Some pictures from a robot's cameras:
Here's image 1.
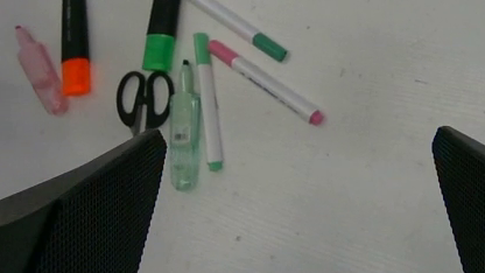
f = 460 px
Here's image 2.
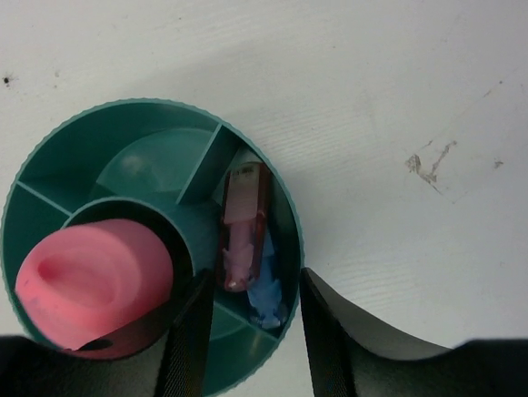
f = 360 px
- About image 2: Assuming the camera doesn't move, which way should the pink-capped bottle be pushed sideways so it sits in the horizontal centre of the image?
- Right.
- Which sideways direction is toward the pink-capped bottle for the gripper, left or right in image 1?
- Left.
